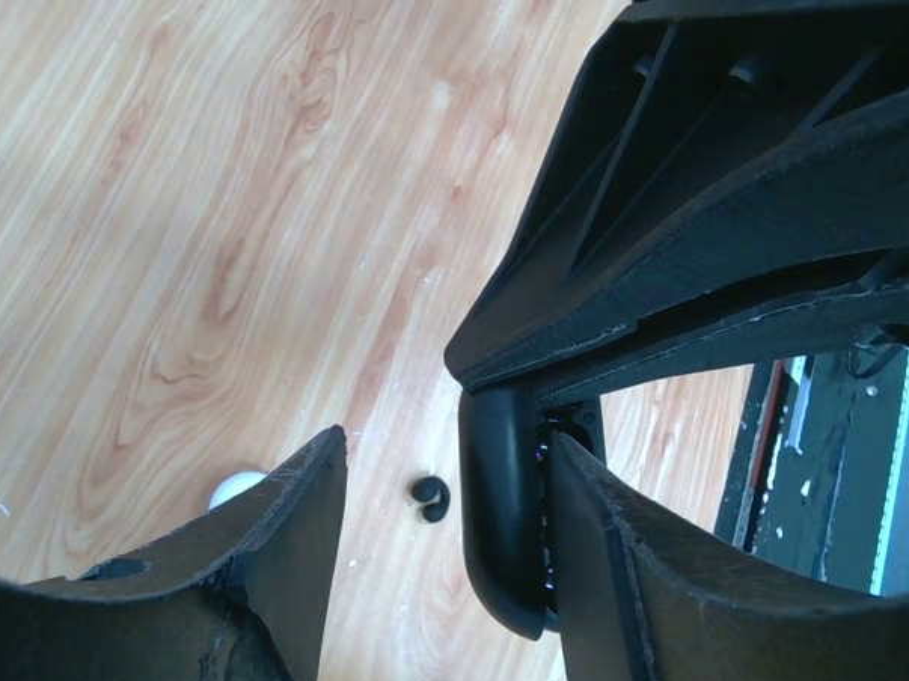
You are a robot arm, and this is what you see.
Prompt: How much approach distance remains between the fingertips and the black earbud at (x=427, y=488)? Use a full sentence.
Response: The black earbud at (x=427, y=488) lies ahead of the gripper tips, along the gripper axis, by 4.1 inches.

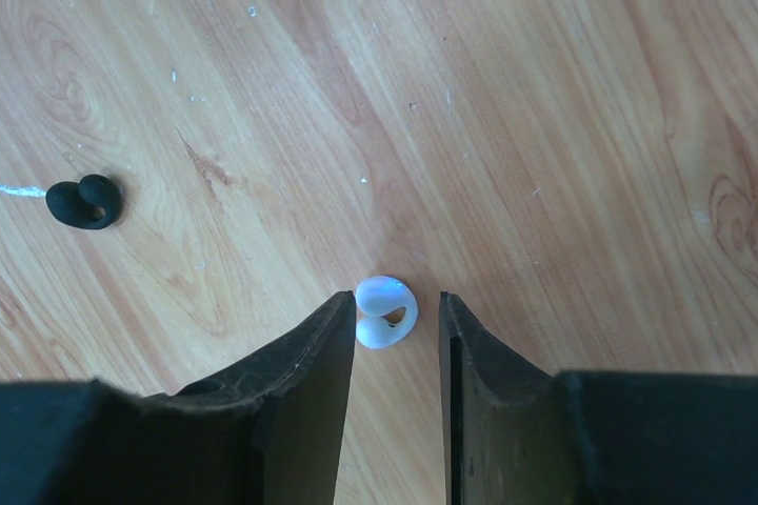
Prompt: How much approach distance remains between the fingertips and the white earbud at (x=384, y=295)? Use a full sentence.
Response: The white earbud at (x=384, y=295) lies ahead of the gripper tips, along the gripper axis, by 0.4 inches.

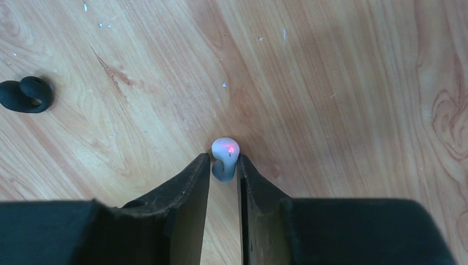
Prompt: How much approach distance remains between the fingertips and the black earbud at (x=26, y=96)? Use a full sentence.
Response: The black earbud at (x=26, y=96) lies ahead of the gripper tips, along the gripper axis, by 1.0 inches.

